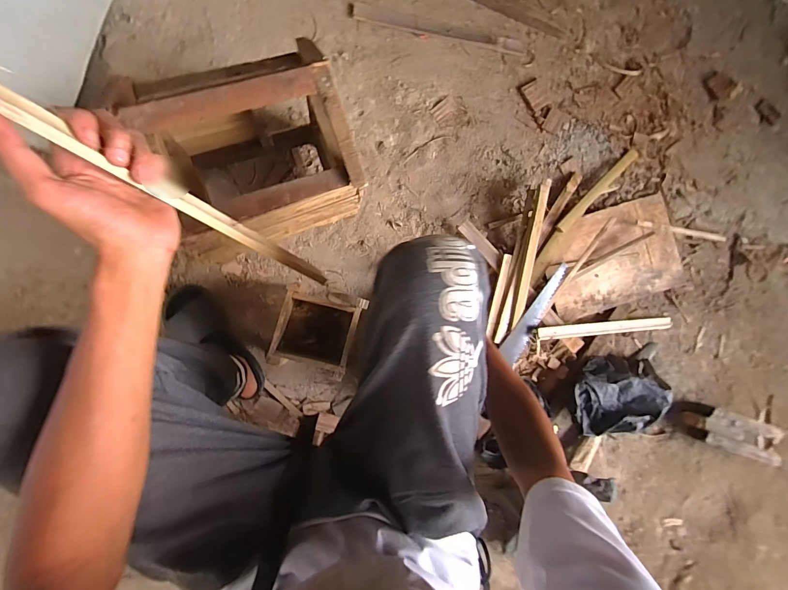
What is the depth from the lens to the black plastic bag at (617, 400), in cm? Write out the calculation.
Edge pixels: (573, 395), (673, 395)
True span parallel to the image plane ≈ 22.6 cm
Apparent span = 673 - 573 = 100 px
Focal length ≈ 350 px
Distance from the camera = focal length × true span / apparent span = 350 × 22.6 / 100 = 79.1 cm
